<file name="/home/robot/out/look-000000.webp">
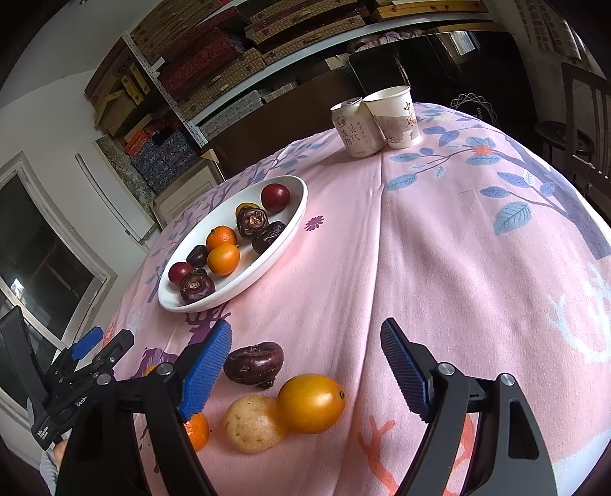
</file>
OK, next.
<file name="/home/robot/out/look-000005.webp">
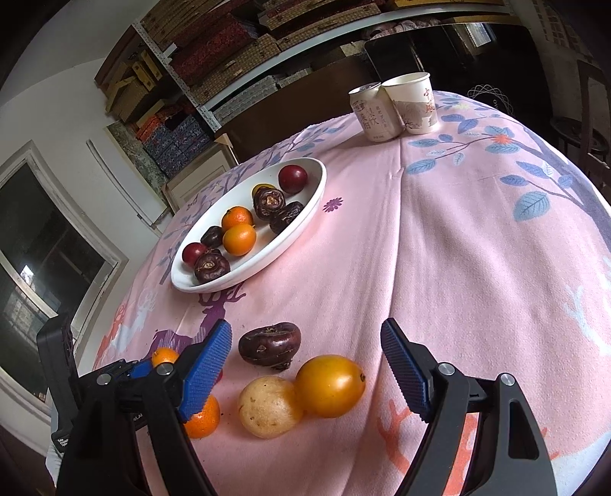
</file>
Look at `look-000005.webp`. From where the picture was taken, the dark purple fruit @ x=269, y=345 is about 14.0 centimetres away.
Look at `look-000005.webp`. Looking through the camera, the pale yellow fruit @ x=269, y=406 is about 11.3 centimetres away.
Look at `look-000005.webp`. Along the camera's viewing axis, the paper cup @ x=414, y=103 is 23.8 centimetres out.
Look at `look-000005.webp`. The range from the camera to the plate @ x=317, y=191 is 23.3 centimetres.
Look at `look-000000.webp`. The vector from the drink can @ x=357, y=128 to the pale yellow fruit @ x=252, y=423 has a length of 36.2 centimetres.
